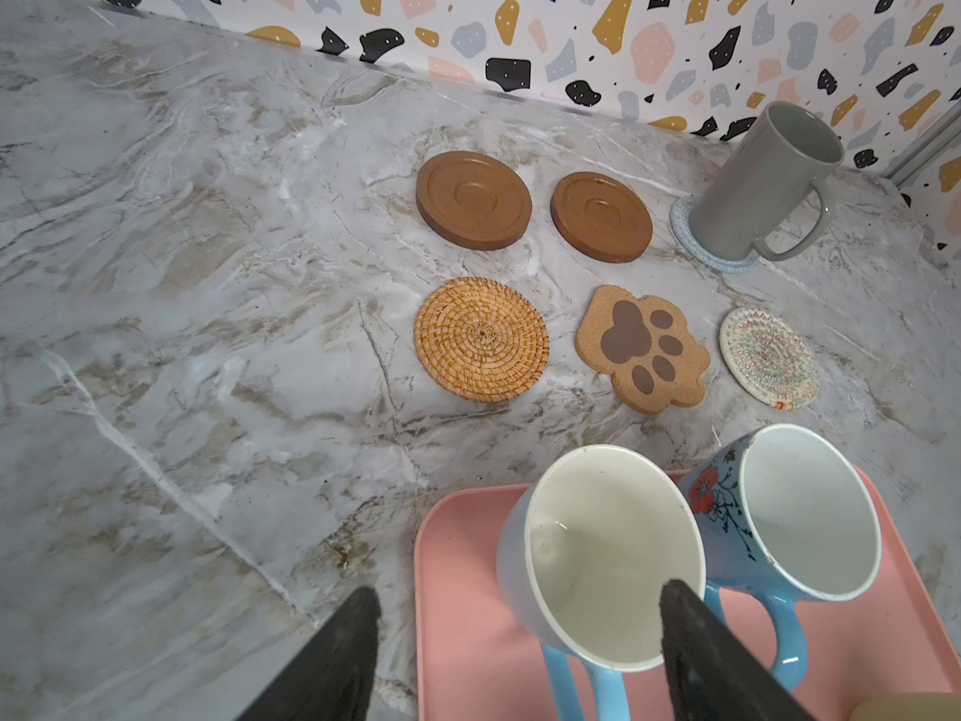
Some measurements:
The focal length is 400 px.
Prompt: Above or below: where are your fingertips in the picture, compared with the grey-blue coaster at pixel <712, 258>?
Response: below

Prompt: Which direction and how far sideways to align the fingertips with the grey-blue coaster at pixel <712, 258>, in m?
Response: right by 0.208

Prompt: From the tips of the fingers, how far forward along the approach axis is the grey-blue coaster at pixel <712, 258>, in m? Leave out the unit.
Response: 0.375

